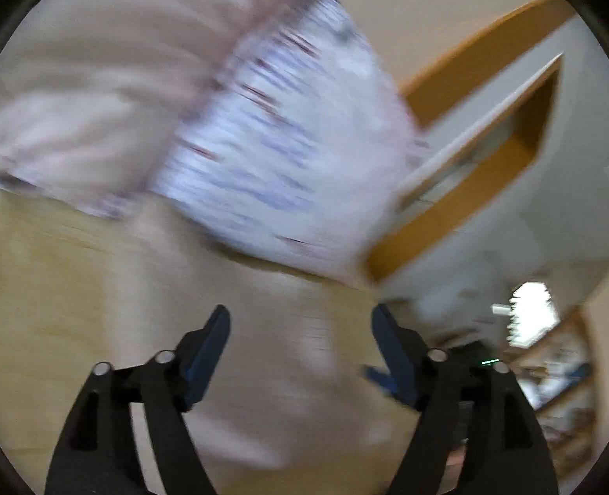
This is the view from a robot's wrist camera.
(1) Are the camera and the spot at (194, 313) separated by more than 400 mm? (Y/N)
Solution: N
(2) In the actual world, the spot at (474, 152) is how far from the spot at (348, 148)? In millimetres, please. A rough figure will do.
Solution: 1672
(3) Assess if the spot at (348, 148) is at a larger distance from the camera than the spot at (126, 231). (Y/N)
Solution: Y
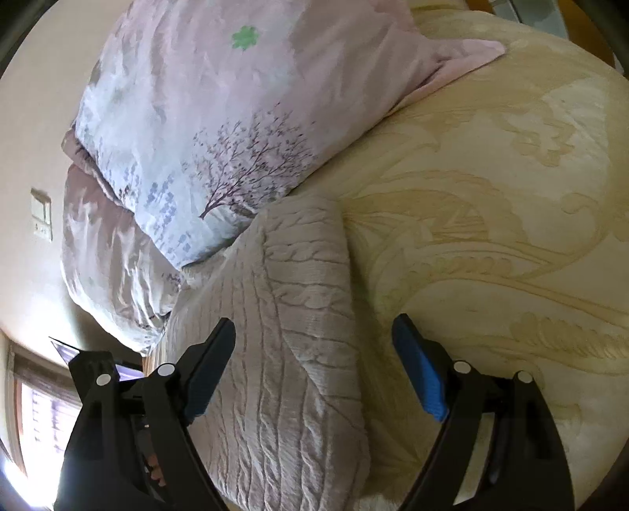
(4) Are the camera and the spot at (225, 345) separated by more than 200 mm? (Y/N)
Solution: N
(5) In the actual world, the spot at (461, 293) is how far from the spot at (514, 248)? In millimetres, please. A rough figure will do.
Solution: 34
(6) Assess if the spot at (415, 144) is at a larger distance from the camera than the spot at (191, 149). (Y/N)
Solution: N
